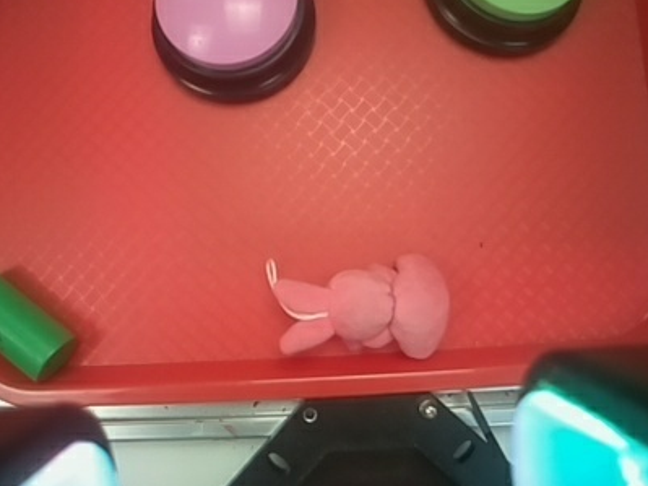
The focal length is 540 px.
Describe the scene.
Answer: A red tray holds a pink plush toy with long ears, a green cylinder and two round buttons with black bases, one topped in pinkish purple and one in green. The toy lies near the tray's bottom edge, with the buttons at the top and the cylinder at the left. Blurry gripper tips and a black mechanical part show along the bottom of the photo.
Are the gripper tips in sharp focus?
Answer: No, they're blurry
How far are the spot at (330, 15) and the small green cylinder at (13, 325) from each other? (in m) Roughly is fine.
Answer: 0.23
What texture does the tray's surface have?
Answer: It has a crisscross, woven-looking texture.
